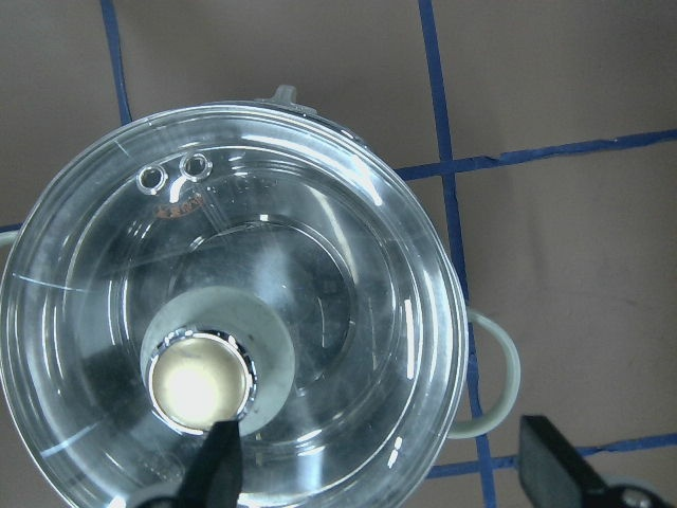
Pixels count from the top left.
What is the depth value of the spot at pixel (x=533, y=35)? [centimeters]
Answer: I'd estimate 37.1 cm.
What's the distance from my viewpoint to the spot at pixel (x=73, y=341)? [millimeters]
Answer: Roughly 282 mm.
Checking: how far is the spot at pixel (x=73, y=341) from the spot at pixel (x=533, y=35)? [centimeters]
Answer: Straight line: 37.9 cm.
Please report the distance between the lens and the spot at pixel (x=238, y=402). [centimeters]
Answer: The camera is 19.5 cm from the spot at pixel (x=238, y=402).
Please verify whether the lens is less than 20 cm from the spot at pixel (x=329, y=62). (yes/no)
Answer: no
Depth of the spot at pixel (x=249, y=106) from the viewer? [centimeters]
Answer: Somewhere near 24.7 cm.
